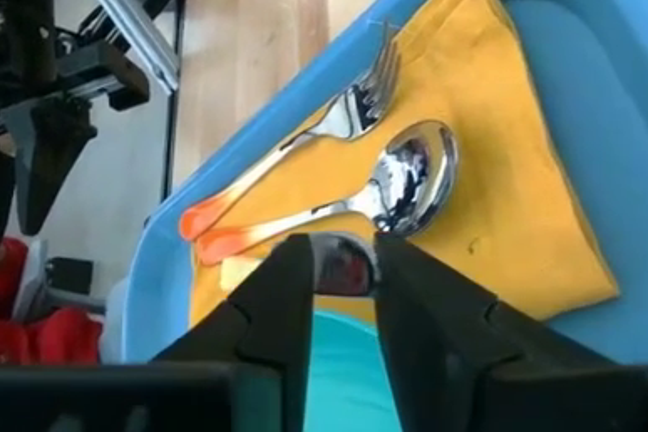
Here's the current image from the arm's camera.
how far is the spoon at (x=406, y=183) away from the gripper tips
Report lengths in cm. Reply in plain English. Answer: The straight-line distance between the gripper tips and the spoon at (x=406, y=183) is 8.3 cm.
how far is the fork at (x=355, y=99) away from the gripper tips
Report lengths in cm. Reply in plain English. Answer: The straight-line distance between the gripper tips and the fork at (x=355, y=99) is 13.5 cm.
